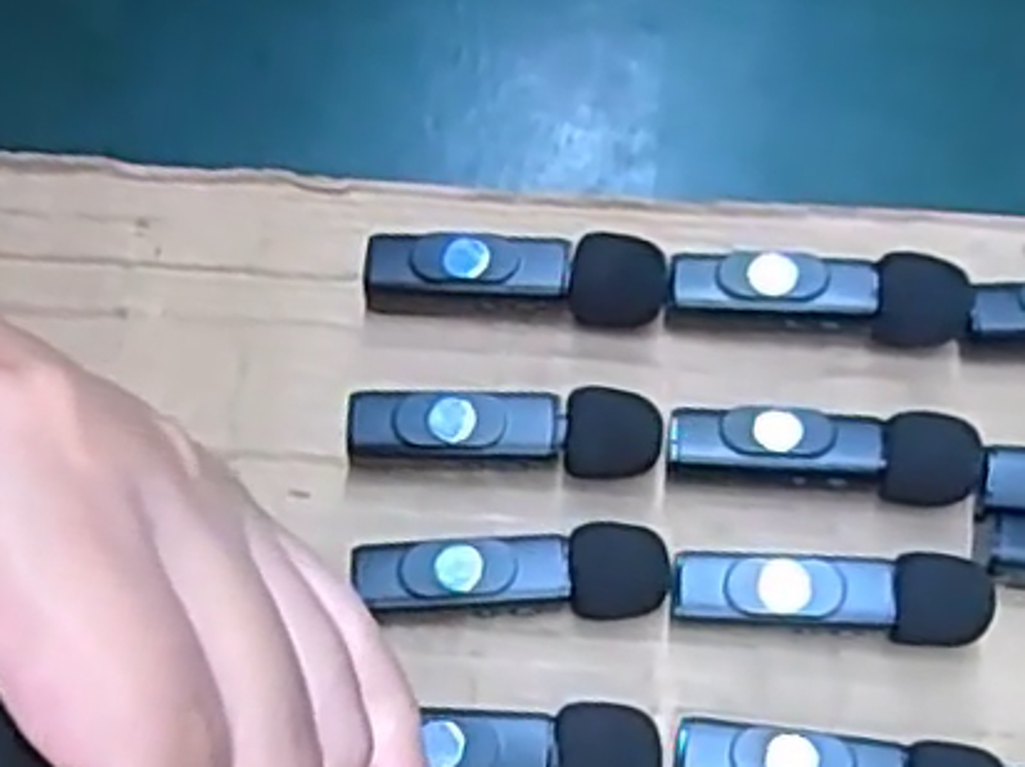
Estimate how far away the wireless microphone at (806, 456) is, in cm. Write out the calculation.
Edges: (667, 448), (985, 463)
Actual size across the view: about 6.9 cm
Size in pixels = sqrt((985 - 667)^2 + (463 - 448)^2) = 318 px
Focal length: about 1390 px
Depth = focal length * actual size / size in pixels = 1390 * 6.9 / 318 = 30.2 cm
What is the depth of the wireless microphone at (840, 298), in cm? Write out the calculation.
Edges: (669, 294), (973, 301)
Actual size across the view: about 6.8 cm
Size in pixels = sqrt((973 - 669)^2 + (301 - 294)^2) = 304 px
Depth = focal length * actual size / size in pixels = 1390 * 6.8 / 304 = 31.1 cm
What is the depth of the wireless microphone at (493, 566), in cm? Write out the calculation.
Edges: (350, 570), (673, 570)
Actual size across the view: about 6.8 cm
Size in pixels = 673 - 350 = 323 px
Depth = focal length * actual size / size in pixels = 1390 * 6.8 / 323 = 29.3 cm
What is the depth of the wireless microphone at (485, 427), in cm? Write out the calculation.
Edges: (346, 431), (663, 431)
Actual size across the view: about 6.8 cm
Size in pixels = 663 - 346 = 317 px
Depth = focal length * actual size / size in pixels = 1390 * 6.8 / 317 = 29.8 cm
